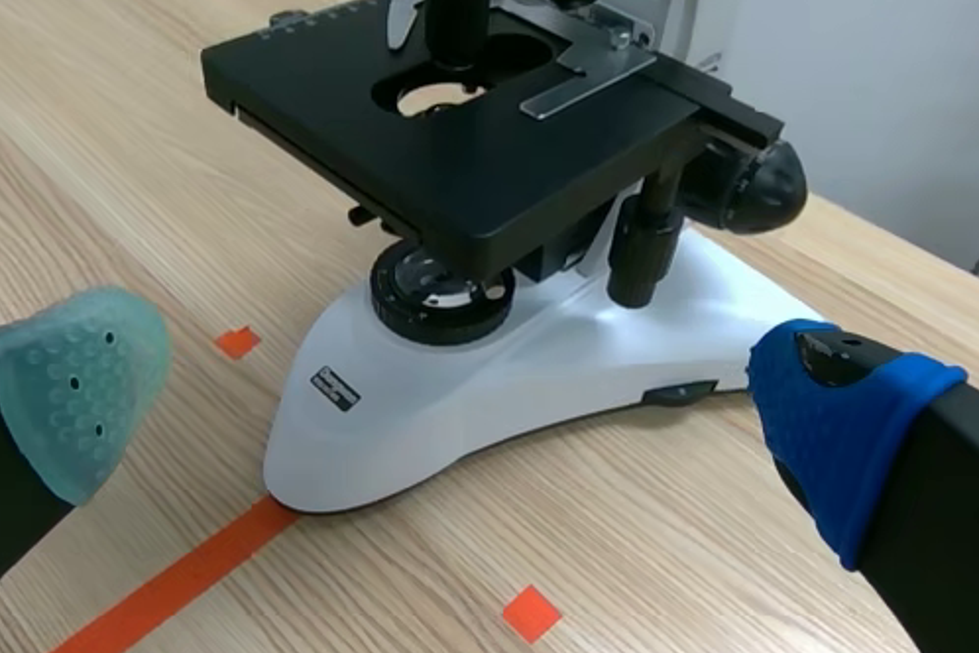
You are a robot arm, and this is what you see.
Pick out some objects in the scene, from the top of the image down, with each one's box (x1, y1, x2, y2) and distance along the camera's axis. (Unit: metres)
orange square sticker: [216, 326, 259, 360], 0.422 m
orange square sticker: [503, 586, 562, 643], 0.332 m

